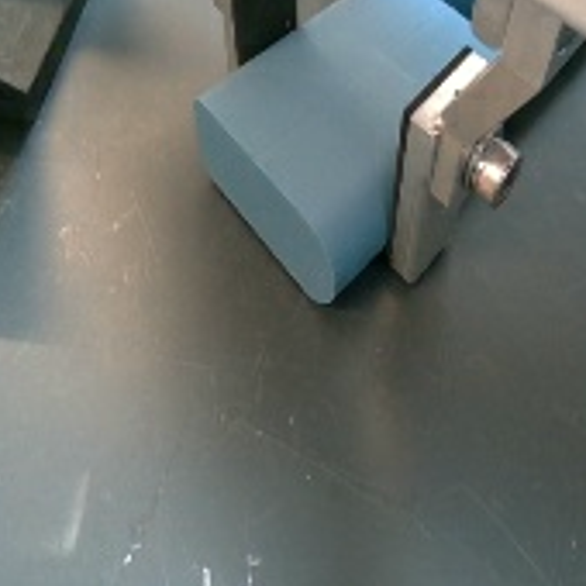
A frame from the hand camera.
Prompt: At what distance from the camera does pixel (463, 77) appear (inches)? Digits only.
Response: 4.4

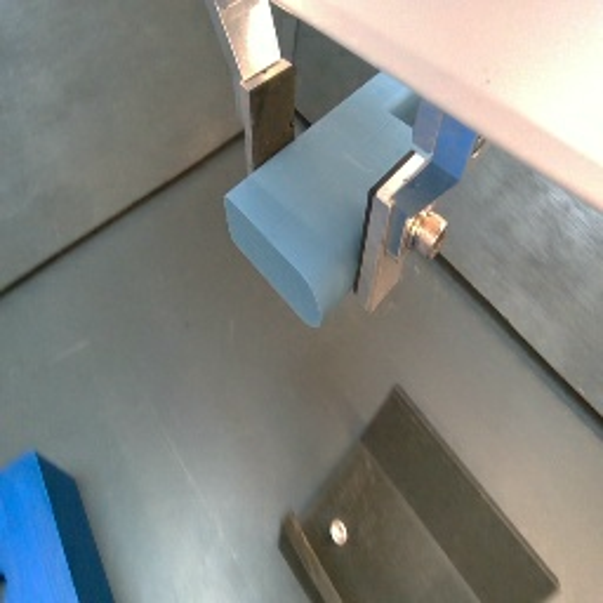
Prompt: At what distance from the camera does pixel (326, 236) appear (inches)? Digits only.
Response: 5.5

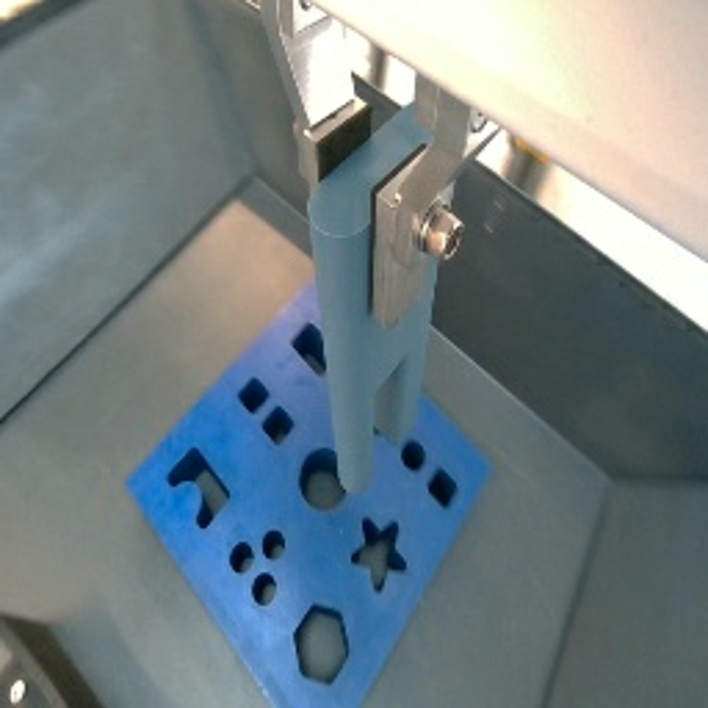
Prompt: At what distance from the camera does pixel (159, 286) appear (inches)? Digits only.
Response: 19.6

